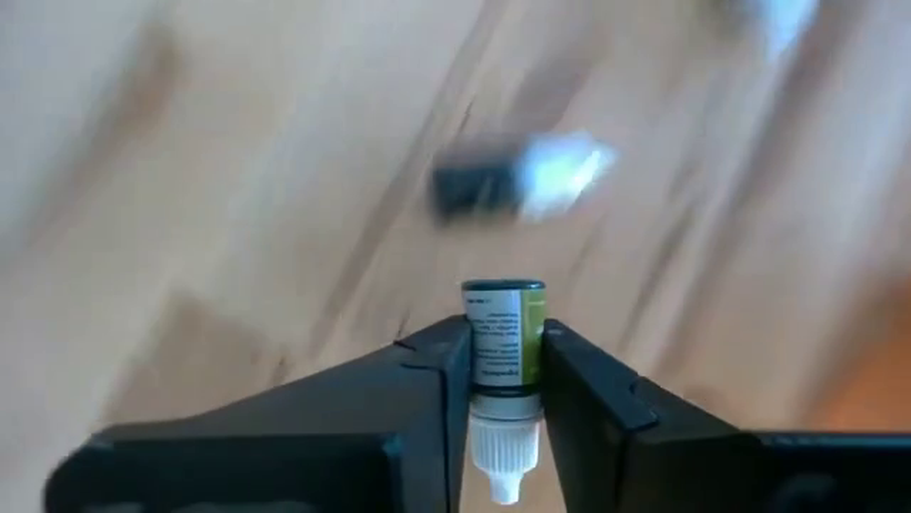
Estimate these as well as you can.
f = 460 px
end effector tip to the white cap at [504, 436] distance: 23mm
